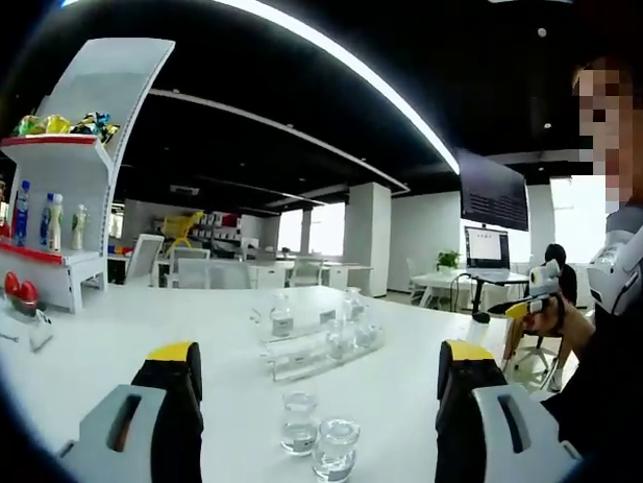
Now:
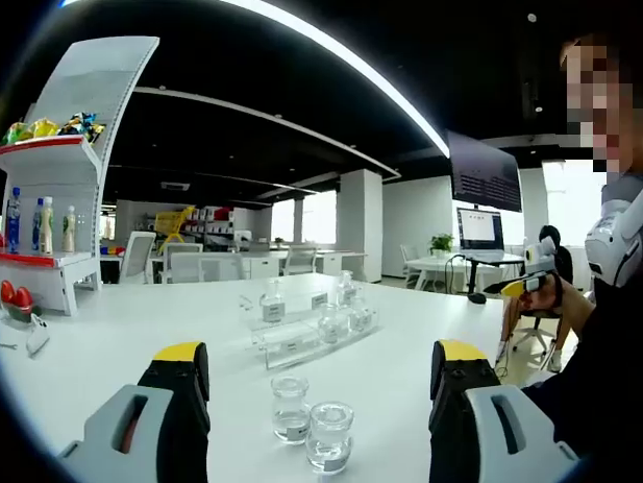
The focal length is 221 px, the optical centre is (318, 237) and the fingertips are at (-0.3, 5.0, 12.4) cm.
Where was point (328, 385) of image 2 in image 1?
[335, 399]
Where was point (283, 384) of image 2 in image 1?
[293, 398]
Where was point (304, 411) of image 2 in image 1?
[312, 424]
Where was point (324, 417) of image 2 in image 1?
[332, 432]
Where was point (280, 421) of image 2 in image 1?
[288, 433]
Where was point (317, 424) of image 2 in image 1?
[325, 437]
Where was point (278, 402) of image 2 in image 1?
[287, 414]
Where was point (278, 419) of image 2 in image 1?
[286, 431]
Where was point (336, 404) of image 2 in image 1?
[344, 419]
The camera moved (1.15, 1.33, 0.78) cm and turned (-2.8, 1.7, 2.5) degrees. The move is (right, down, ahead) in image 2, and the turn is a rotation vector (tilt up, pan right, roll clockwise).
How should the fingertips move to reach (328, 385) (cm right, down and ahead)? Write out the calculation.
In image 1: (335, 399)
Lens distortion: too large to triangulate
Depth ≈ 30.6 cm
Right of the camera ≈ 1.7 cm
Down from the camera ≈ 24.4 cm
From the fingertips = (right, down, depth) − fingertips = (1.7, 24.4, 30.6) − (-0.3, 5.0, 12.4) = (2.0, 19.4, 18.2) cm
Is that point where the fingertips would close? no
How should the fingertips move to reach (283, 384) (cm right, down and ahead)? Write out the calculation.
In image 1: (293, 398)
Lens distortion: too large to triangulate
Depth ≈ 19.1 cm
Right of the camera ≈ -3.6 cm
Down from the camera ≈ 15.3 cm
From the fingertips = (right, down, depth) − fingertips = (-3.6, 15.3, 19.1) − (-0.3, 5.0, 12.4) = (-3.3, 10.3, 6.7) cm
Is that point where the fingertips would close? no
